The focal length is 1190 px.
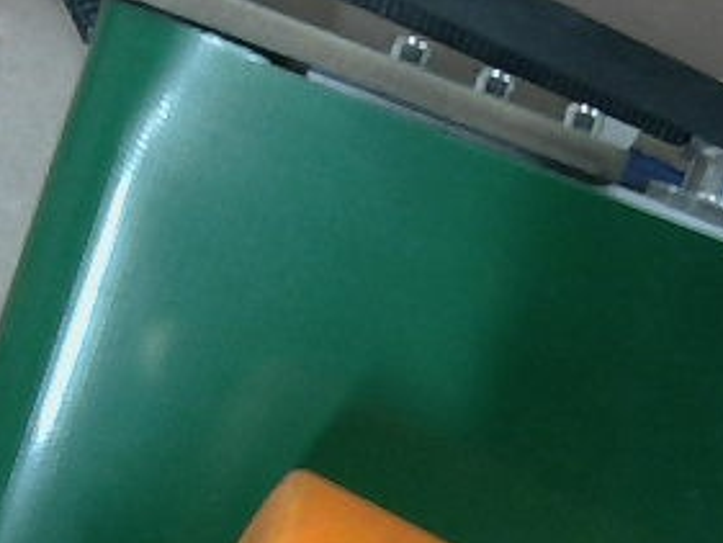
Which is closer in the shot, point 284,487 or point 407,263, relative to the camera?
point 284,487

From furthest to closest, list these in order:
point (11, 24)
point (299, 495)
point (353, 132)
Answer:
point (11, 24) → point (353, 132) → point (299, 495)

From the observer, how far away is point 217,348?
0.176 m

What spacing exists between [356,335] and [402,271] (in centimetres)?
1.2

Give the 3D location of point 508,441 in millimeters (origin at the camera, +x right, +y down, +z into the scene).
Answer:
(23, 26, 182)

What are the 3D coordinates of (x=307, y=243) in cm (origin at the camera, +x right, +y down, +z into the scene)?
(-0.8, -0.4, 17.6)

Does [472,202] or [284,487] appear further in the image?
[472,202]

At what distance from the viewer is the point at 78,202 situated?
0.173 meters

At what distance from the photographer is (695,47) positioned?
249 millimetres

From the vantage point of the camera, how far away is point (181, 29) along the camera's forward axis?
0.170m

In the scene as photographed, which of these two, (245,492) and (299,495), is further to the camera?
(245,492)

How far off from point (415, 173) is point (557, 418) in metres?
0.044

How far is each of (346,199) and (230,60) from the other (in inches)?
1.00

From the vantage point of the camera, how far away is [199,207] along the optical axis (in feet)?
0.570

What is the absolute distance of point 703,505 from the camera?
186 mm

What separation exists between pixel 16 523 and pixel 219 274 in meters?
0.048

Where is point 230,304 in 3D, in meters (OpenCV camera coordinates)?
(-0.019, 0.005, 0.176)

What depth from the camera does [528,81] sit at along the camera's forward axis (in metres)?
0.192

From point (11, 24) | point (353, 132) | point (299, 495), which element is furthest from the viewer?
point (11, 24)

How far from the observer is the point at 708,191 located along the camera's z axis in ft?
0.692

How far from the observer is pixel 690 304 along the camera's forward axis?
182 mm

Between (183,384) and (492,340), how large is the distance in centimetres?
4.7

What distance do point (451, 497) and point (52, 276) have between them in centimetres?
6.8
